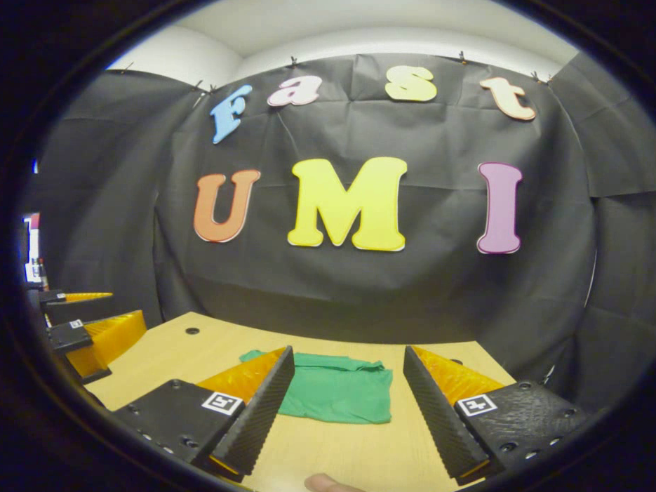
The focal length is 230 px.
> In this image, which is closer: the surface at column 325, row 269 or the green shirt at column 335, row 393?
the green shirt at column 335, row 393
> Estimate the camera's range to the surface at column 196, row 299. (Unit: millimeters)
about 790 mm
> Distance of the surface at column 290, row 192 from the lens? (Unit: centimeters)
about 69.5 cm
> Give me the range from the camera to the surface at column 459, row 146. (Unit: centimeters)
about 55.4 cm
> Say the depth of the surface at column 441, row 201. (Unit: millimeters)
about 569 mm
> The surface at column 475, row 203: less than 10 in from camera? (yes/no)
no
